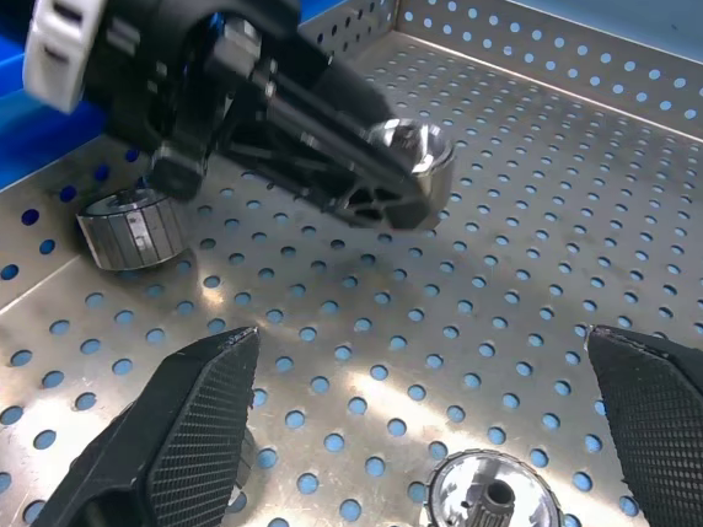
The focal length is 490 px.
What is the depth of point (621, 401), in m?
0.089
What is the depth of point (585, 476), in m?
0.170
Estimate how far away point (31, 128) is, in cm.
18.0
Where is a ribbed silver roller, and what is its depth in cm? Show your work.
Location: (134, 229)
Endpoints: (90, 247), (180, 211)
Size in the image = sqrt((180 - 90)^2 + (247 - 211)^2) = 97 px
True size: about 3.6 cm
Distance = focal length * true size / size in the image = 490 * 3.6 / 97 = 18.2 cm
